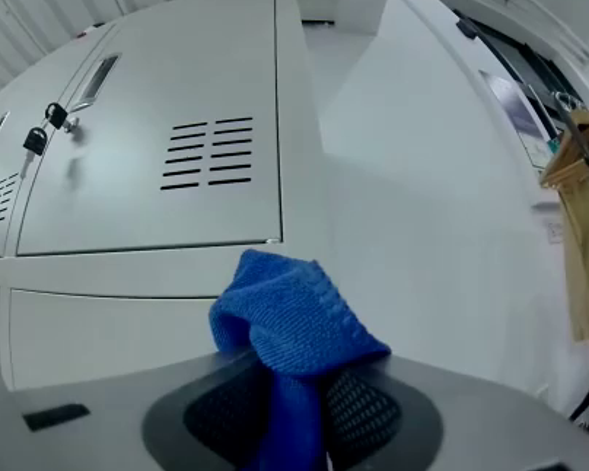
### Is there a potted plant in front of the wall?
No, there is no potted plant in front of the wall.

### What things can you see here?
A blue cloth, a gripper, a metal cabinet, keys, a white wall and something tan hanging.

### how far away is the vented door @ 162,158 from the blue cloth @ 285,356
6.2 in

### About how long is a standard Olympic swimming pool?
50 metres

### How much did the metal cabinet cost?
The photo can't show what the cabinet cost, so I can't tell.

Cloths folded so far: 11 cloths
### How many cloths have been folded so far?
So far, 11 cloths have been folded.

